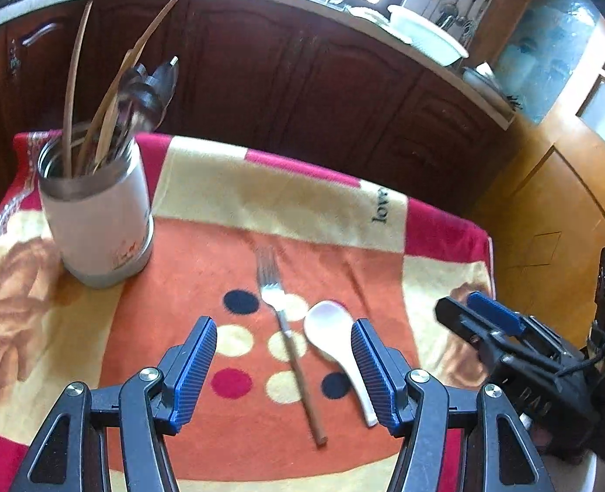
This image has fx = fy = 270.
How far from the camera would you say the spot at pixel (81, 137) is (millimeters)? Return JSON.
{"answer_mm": 156}
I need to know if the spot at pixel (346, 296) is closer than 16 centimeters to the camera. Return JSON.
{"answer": false}
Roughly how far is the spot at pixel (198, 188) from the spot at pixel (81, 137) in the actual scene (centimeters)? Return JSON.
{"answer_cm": 15.0}
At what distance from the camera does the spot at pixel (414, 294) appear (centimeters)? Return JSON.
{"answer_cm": 35.4}
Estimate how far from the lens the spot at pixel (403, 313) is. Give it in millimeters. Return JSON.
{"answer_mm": 326}
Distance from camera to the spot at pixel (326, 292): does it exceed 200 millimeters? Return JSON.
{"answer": true}
